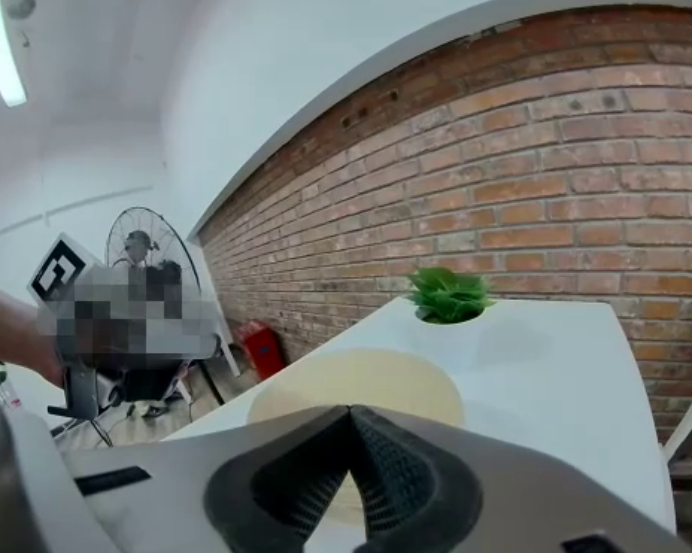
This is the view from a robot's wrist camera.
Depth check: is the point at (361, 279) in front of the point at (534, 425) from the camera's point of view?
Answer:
No
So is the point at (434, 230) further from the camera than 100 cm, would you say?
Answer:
No
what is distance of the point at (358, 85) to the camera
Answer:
About 58.9 cm
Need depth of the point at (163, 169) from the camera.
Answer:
About 212.4 cm
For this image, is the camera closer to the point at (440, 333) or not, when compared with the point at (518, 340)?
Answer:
Yes
